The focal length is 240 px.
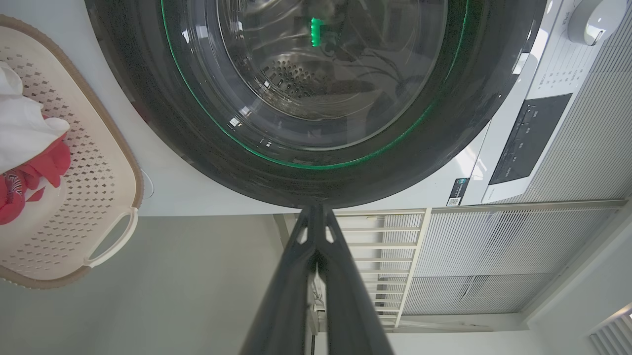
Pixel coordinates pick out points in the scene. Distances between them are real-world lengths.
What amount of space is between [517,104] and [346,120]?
0.975ft

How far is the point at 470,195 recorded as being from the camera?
0.507 meters

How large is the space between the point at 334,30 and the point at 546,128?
0.440m

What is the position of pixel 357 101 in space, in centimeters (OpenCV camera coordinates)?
(6.9, -14.8, 40.8)

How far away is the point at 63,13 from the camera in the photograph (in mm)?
340

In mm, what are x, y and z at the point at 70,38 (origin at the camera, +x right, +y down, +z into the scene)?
(-400, -244, 355)

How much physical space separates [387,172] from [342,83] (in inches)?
6.62

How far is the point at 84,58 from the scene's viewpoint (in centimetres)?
36.8

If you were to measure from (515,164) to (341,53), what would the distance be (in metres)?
0.417

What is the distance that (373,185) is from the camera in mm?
413

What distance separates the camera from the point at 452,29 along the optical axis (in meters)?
0.318

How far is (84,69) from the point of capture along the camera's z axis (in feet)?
1.229

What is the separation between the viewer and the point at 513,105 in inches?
15.83

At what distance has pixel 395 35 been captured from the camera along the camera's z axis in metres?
0.349

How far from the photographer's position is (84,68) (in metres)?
0.375

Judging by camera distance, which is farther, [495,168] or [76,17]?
[495,168]

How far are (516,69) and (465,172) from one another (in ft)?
0.715

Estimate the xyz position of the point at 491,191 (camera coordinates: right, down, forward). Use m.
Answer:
(0.377, 0.007, 0.510)

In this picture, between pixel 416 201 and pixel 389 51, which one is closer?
pixel 389 51

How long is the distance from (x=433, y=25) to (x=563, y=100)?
0.990ft

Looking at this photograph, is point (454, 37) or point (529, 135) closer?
point (454, 37)
